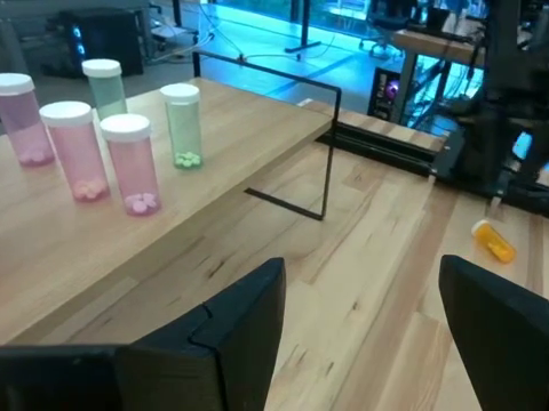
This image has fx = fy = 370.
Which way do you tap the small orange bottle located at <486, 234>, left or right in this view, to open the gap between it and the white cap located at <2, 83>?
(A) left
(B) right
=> (B) right
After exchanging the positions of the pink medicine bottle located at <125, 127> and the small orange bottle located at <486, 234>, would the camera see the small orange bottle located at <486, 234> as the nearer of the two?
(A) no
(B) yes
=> (B) yes
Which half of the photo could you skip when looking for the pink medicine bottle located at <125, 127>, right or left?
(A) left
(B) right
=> (B) right
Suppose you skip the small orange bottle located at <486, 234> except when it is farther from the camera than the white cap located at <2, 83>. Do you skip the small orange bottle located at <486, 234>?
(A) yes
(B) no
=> (B) no
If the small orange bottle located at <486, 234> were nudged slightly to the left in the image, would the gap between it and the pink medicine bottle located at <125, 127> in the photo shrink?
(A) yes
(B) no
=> (A) yes
